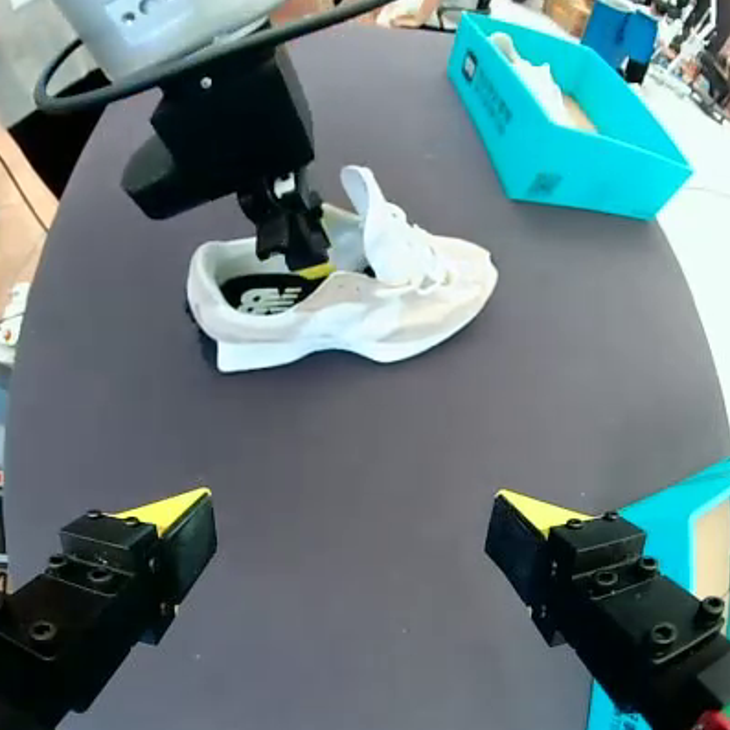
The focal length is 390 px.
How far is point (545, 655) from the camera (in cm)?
27.4
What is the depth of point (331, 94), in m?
0.522
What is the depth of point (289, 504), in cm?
31.9
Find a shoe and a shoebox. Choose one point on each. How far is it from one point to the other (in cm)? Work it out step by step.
Shoe: pixel (399, 289), depth ≈ 30.5 cm
Shoebox: pixel (620, 166), depth ≈ 38.3 cm
Difference in the image plane ≈ 37.8 cm
Depth difference = 38.3 - 30.5 = 7.8 cm
Straight-line distance = √(difference in the image plane² + depth difference²) = √(37.8² + 7.8²) = 38.6 cm
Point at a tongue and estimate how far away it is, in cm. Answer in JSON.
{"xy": [385, 227], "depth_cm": 29.5}
